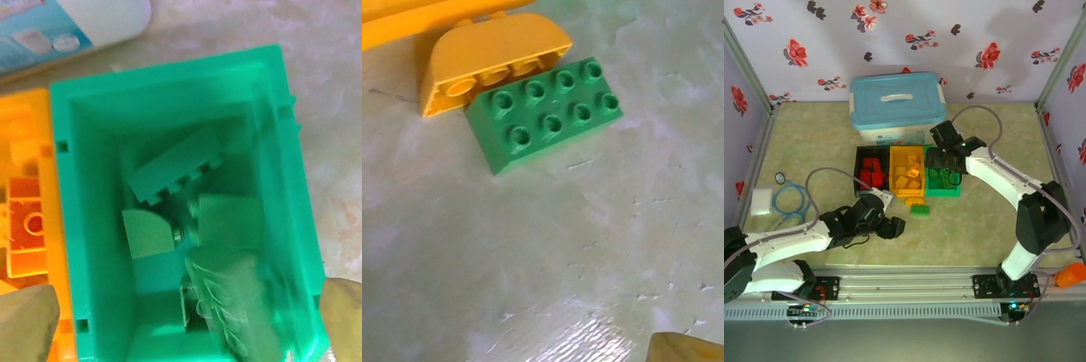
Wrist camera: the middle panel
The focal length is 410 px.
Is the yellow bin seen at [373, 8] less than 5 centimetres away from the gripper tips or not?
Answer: Nope
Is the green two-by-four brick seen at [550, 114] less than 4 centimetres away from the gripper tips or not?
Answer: Nope
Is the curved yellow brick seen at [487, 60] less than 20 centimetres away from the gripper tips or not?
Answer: Yep
